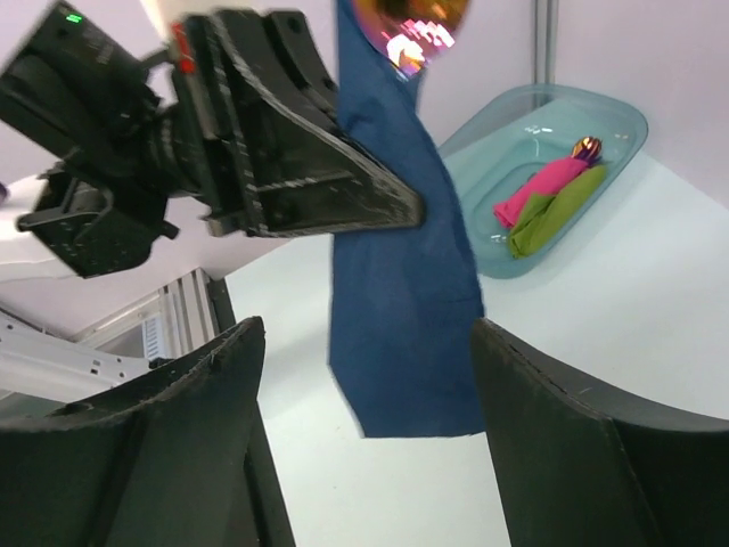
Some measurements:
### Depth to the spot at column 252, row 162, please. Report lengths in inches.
8.2 inches.

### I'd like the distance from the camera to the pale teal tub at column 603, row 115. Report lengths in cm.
71.5 centimeters.

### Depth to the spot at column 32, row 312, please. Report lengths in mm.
760 millimeters.

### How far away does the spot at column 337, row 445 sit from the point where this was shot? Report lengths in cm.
57.1 centimeters.

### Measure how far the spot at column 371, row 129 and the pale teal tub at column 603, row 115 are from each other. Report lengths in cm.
68.6 centimeters.

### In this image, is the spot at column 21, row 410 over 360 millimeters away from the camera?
Yes.

